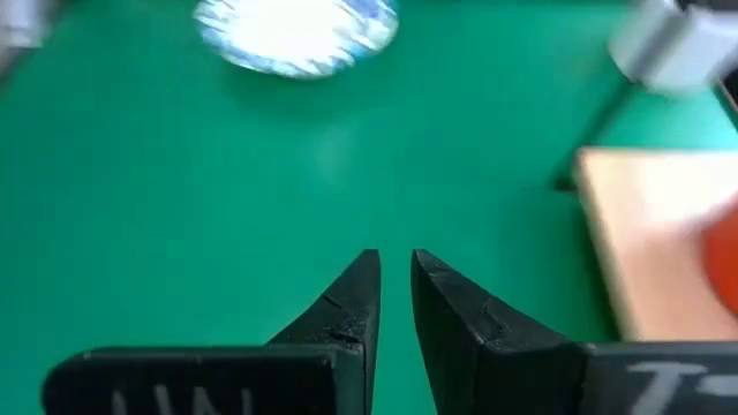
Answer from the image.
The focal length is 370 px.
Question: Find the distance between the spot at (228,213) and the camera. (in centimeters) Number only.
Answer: 29.4

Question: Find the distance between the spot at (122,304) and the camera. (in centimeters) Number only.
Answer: 25.9

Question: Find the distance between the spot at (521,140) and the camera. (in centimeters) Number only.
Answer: 32.7

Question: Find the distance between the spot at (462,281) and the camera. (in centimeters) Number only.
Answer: 8.4

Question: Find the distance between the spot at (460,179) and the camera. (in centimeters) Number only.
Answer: 30.8

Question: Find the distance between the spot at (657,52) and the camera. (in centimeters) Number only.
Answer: 32.9

